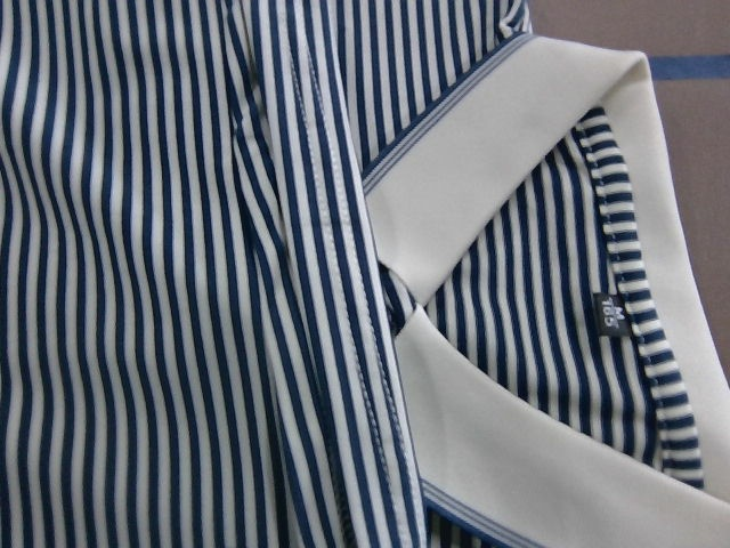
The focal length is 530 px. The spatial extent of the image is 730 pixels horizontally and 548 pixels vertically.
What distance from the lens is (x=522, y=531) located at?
0.520 feet

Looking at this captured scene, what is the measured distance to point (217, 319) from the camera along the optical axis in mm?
166

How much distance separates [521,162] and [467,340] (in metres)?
0.063

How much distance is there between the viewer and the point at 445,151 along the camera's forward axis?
181 mm

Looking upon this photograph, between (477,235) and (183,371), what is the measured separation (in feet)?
0.345

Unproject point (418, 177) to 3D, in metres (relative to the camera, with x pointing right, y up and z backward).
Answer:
(0.018, 0.032, -0.179)

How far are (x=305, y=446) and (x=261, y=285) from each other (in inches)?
2.01

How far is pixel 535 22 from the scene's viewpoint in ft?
0.666

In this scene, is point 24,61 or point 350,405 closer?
point 350,405

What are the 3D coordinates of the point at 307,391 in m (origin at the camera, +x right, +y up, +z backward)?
(-0.018, -0.036, -0.158)

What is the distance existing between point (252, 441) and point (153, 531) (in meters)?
0.039

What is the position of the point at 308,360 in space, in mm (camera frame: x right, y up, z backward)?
(-18, -27, -160)

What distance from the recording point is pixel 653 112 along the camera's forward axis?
0.185m

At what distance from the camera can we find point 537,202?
0.596ft

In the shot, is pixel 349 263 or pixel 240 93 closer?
pixel 349 263

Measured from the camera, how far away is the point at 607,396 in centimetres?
16.7

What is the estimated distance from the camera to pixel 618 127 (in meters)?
0.185

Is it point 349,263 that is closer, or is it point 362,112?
point 349,263

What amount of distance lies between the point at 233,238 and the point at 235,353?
0.123 feet

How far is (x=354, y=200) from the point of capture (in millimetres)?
169

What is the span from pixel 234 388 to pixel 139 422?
1.23 inches
